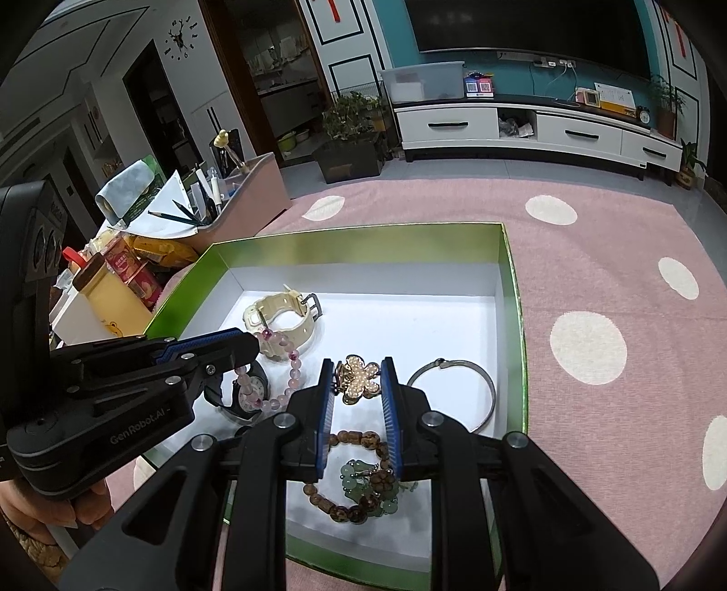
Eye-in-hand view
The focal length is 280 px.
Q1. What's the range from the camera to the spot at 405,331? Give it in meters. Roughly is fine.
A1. 0.22 meters

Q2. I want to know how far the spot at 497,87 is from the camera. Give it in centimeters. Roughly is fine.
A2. 126 centimeters

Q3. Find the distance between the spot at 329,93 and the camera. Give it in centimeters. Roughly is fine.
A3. 164 centimeters

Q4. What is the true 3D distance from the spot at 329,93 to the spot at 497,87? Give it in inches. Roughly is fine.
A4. 46 inches

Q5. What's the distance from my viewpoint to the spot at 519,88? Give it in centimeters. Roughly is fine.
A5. 120 centimeters

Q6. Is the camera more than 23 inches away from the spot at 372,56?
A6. yes

